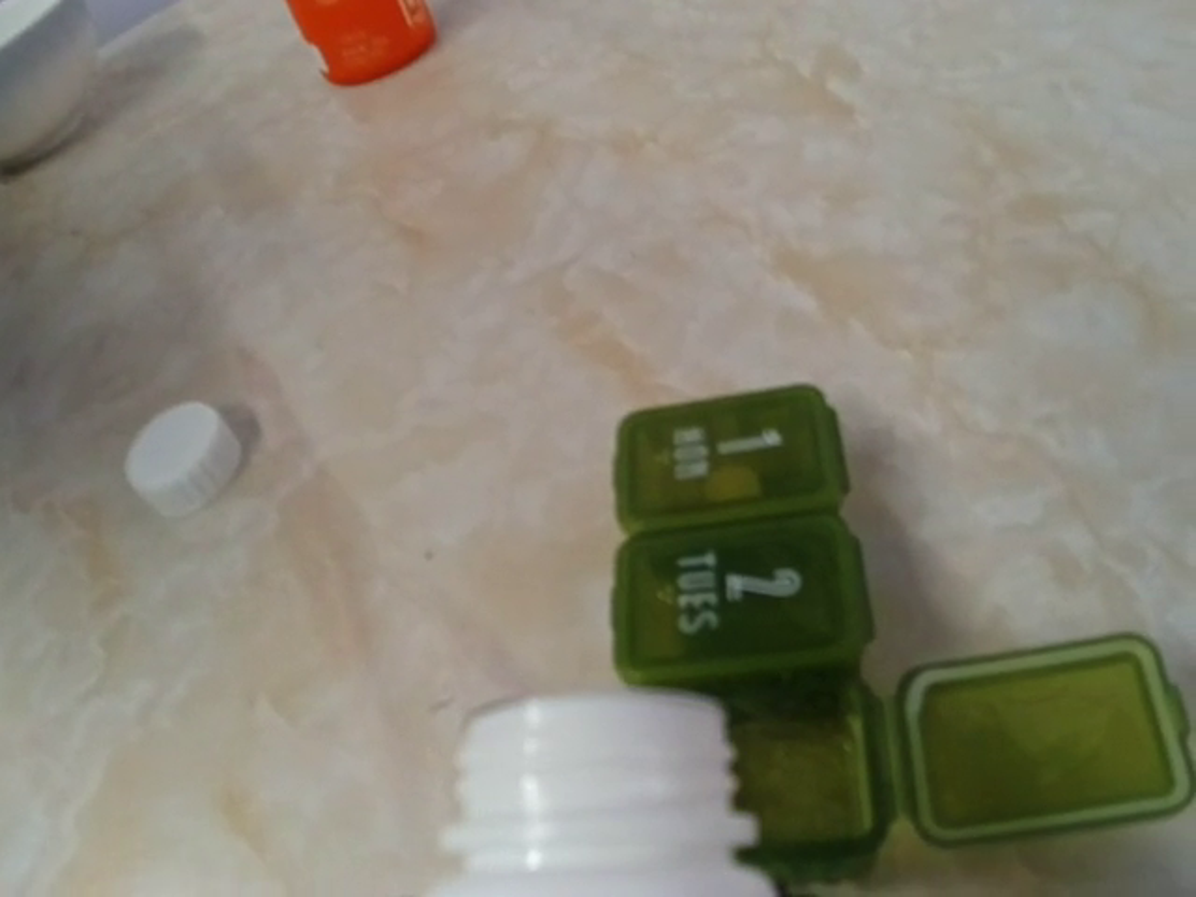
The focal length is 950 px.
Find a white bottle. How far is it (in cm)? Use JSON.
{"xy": [595, 795], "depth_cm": 7.5}
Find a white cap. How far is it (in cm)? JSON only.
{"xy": [184, 456], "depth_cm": 23.3}
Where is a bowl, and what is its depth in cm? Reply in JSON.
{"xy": [47, 36], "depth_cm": 40.0}
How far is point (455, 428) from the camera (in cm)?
23.0
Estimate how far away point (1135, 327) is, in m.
0.193
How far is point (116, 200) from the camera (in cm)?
37.7
